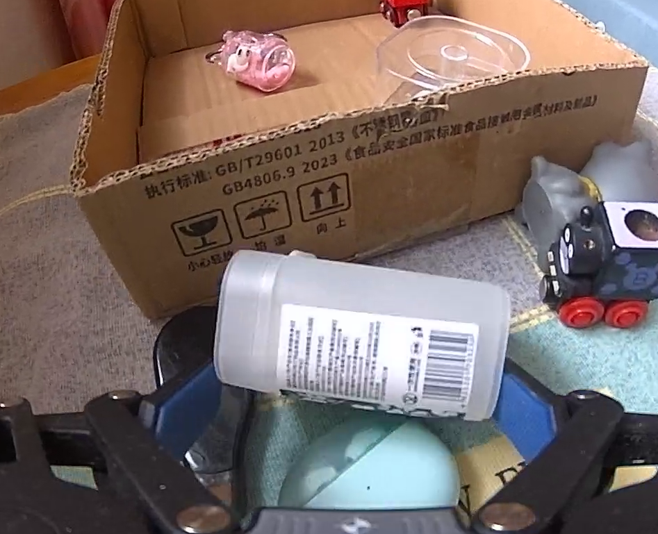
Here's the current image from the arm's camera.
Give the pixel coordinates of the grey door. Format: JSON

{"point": null}

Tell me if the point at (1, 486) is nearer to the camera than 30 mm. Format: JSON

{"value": false}

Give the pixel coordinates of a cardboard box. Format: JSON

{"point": [361, 166]}

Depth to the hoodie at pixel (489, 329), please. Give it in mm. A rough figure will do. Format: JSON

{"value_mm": null}

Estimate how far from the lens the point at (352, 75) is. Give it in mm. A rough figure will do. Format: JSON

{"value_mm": 312}

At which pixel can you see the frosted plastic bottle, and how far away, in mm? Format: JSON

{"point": [361, 334], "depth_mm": 134}

